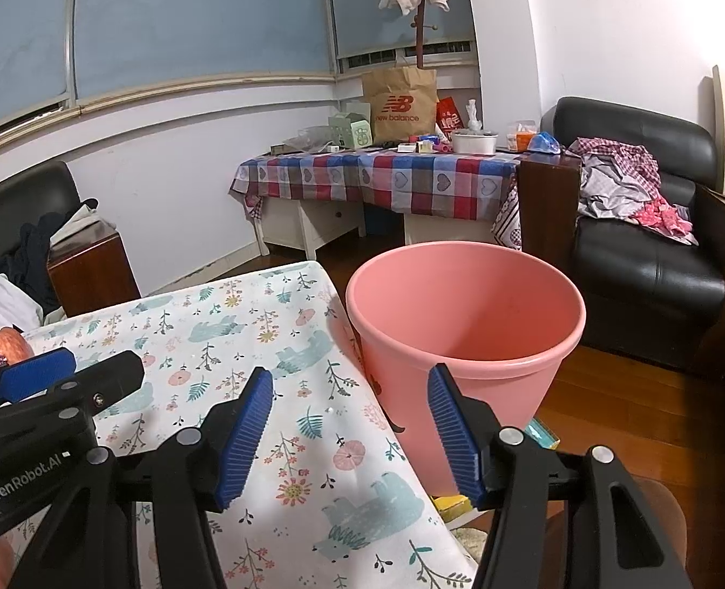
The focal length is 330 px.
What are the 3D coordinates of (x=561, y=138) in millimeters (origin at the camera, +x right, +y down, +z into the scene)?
(797, -609, 1043)

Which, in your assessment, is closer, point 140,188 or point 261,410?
point 261,410

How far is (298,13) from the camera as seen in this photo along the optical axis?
1415 millimetres

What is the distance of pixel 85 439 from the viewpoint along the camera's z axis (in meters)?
0.062

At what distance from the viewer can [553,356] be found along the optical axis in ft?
0.654

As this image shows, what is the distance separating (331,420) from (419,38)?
170.0cm

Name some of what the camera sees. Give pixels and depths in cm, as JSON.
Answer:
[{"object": "pink bucket", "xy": [467, 341], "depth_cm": 42.5}]

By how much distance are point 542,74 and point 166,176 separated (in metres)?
1.750

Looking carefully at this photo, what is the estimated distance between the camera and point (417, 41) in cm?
125.4

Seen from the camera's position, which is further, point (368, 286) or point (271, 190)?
point (271, 190)

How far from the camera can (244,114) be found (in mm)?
1440

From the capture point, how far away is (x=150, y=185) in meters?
1.178

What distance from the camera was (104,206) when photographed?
1.029 metres

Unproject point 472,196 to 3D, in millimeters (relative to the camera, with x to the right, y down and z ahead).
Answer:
(340, -301, 958)

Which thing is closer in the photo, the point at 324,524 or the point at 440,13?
the point at 324,524

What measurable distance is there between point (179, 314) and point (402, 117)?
1.290 meters

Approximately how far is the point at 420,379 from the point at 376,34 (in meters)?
2.046

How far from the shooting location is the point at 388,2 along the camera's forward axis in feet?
3.635
